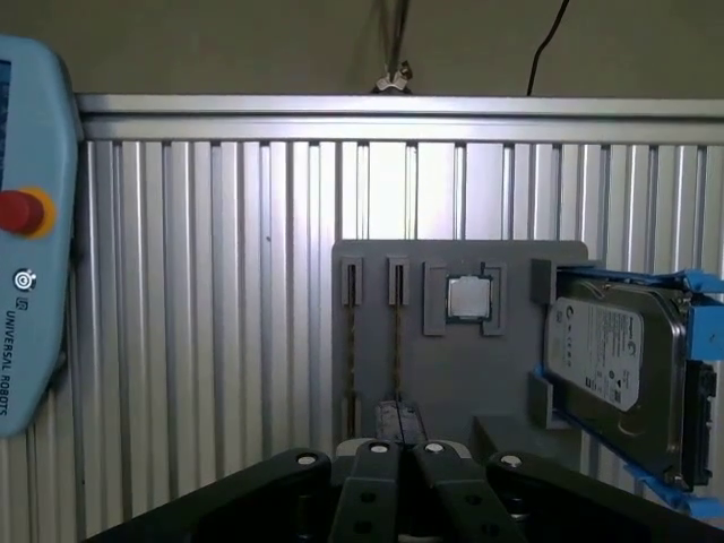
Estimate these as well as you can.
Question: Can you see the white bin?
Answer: no

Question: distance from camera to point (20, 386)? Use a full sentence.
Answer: The camera is separated from point (20, 386) by 33 centimetres.

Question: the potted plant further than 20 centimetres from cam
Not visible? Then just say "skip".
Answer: skip

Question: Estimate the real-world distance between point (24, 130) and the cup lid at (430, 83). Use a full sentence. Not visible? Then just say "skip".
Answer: skip

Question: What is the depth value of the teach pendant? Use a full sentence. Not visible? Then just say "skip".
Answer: The camera is separated from the teach pendant by 32 centimetres.

